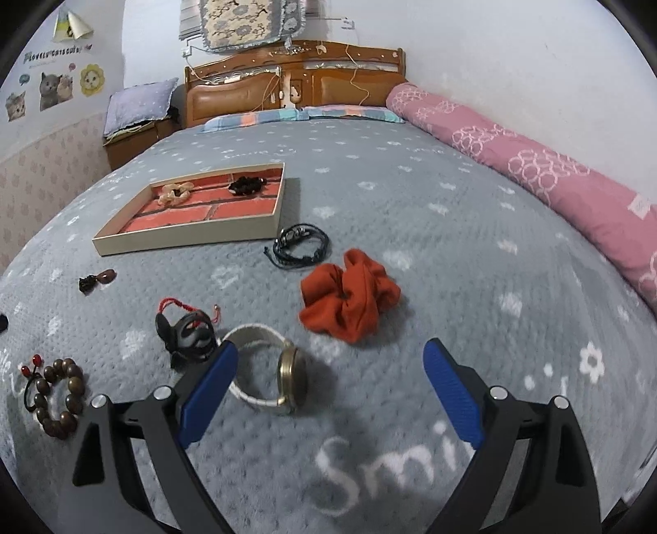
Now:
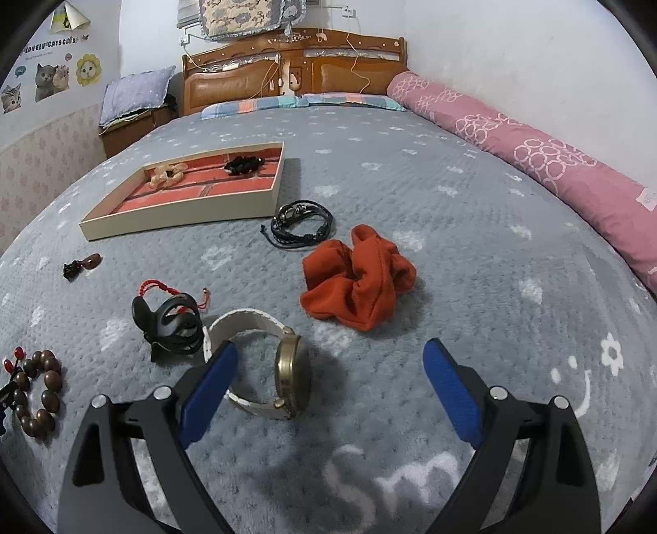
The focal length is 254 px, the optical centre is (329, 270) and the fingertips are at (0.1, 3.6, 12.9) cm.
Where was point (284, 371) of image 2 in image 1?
[285, 376]
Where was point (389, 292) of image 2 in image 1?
[372, 311]
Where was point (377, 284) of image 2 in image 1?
[362, 305]
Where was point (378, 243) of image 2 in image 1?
[364, 269]
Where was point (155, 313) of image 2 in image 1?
[174, 327]
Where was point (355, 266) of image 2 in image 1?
[345, 288]
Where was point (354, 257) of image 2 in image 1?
[344, 280]
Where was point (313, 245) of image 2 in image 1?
[310, 266]
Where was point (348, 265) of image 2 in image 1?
[339, 287]
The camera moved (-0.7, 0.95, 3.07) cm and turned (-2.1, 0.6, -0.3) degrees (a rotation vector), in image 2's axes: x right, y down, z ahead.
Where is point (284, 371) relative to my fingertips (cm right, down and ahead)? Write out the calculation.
In image 1: (285, 376)
Lens distortion: small
Corrected for the turn = (285, 376) rotated by (2.1, -0.6, 0.3) degrees = (282, 365)
Disparity in y = 365 - 371 = -6 px, too small to triangulate
Estimated depth ~ 11.4 cm
Right of the camera ~ -2.1 cm
Down from the camera ~ 4.9 cm
From the fingertips = (right, down, depth) - fingertips = (-2.1, 4.9, 11.4) - (0.1, 3.6, 12.9) = (-2.2, 1.3, -1.5) cm
Between the fingers? maybe
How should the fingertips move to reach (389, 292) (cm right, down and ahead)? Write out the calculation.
In image 1: (372, 311)
Lens distortion: small
Corrected for the turn = (372, 311) rotated by (2.1, -0.6, 0.3) degrees = (369, 302)
Disparity in x = 369 - 389 = -20 px
Pixels from centre = 369 - 329 = 40 px
Depth = (focal length * move right - pixels from centre * move ahead) / disparity = (254 * (-0.7) - 40 * 3.07) / (-20) = (-177.8 - 122.8) / (-20) = -300.6 / (-20) = 15.0 cm
Right of the camera = (x - centre x) * depth / focal length = (389 - 329) * 15.0 / 254 = 3.5 cm
Down from the camera = (y - centre y) * depth / focal length = (292 - 270) * 15.0 / 254 = 1.3 cm
From the fingertips = (right, down, depth) - fingertips = (3.5, 1.3, 15.0) - (0.1, 3.6, 12.9) = (3.4, -2.3, 2.1) cm
Between the fingers? no
